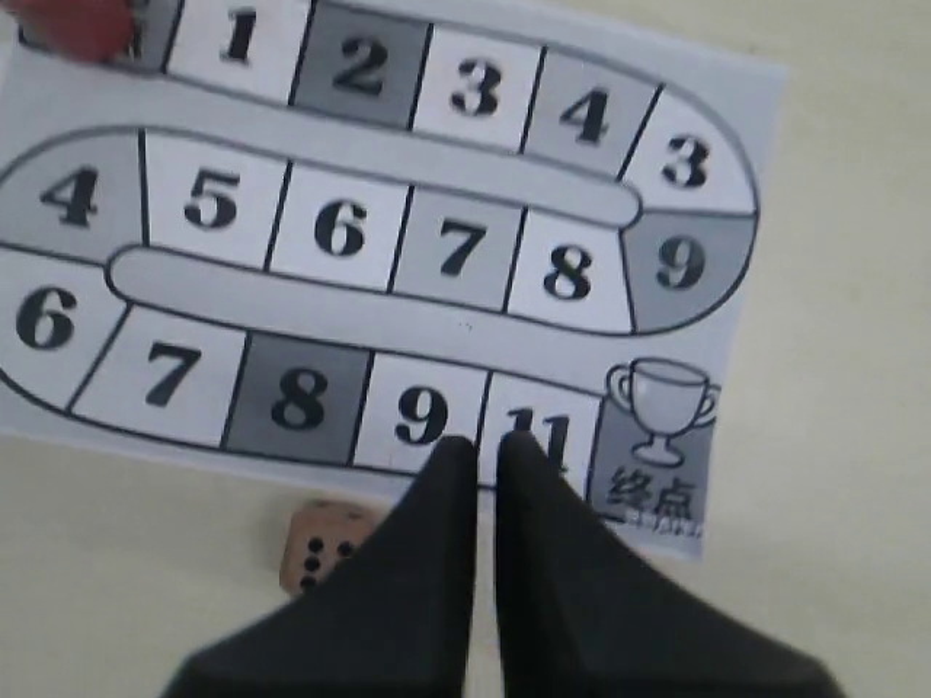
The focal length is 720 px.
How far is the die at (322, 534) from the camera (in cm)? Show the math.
Actual size ~ 3.5 cm
Endpoints: (279, 578), (352, 505)
Size in pixels = sqrt((352 - 279)**2 + (578 - 505)**2) = 103 px
Depth = focal length * actual size / size in pixels = 720 * 3.5 / 103 = 24.5 cm
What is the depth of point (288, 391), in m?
0.268
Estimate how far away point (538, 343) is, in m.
0.282
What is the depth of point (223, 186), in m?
0.271
